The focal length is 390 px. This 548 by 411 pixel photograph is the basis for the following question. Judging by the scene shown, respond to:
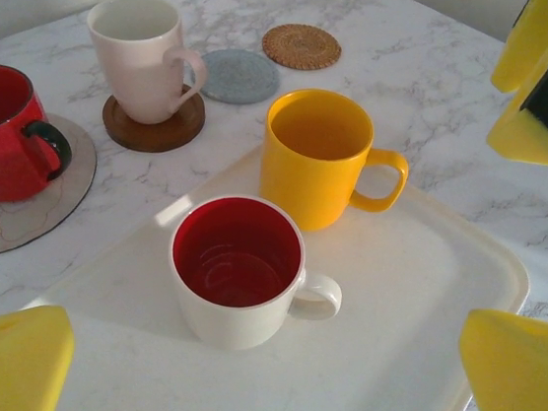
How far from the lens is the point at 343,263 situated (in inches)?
13.04

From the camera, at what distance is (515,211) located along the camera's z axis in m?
0.389

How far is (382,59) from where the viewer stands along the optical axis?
1.747ft

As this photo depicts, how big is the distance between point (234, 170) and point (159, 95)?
10.1cm

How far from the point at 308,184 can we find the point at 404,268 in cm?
12.1

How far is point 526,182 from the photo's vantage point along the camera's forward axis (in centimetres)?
41.5

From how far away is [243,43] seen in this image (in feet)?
1.727

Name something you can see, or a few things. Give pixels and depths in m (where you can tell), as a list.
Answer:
- pinkish cup [140,57]: 0.326 m
- grey coaster [239,75]: 0.472 m
- woven coaster [301,45]: 0.527 m
- yellow cup [317,156]

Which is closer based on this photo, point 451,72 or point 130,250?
point 130,250

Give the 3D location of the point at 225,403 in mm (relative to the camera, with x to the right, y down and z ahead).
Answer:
(-33, 134, 257)

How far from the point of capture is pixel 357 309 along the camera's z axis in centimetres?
30.7

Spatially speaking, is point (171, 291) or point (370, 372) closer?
point (370, 372)

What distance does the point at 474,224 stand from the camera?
0.374m

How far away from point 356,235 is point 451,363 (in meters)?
0.124

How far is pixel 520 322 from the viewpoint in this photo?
3.30 inches

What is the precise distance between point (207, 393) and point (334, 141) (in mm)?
223

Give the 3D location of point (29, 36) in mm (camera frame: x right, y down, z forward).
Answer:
(-321, -221, 492)
